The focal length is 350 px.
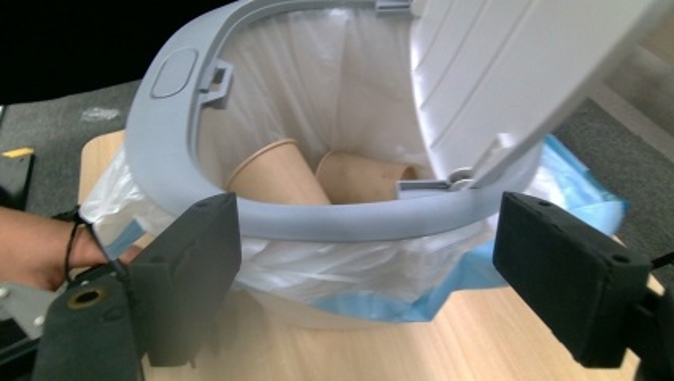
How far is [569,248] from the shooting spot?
71 millimetres

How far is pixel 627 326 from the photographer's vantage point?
0.065m

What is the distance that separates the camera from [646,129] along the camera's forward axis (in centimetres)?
137.8

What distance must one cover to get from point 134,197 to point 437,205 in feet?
0.447

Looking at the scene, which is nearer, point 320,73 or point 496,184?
point 496,184

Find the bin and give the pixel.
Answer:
(244, 207)

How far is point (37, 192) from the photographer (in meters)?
1.257

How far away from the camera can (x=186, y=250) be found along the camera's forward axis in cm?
7.0

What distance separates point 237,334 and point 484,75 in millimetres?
321

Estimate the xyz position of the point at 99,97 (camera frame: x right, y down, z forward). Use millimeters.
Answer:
(-1048, -416, 1518)

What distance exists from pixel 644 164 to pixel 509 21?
1569 millimetres

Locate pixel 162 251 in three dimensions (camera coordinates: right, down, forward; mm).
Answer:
(-34, 12, 68)

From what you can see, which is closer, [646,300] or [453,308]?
[646,300]

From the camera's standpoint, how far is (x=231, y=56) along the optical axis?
0.762ft

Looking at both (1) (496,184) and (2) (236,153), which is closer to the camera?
(1) (496,184)

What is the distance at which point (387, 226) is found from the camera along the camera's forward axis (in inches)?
5.43

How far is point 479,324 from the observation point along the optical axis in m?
0.348

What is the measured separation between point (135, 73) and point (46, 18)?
306 millimetres
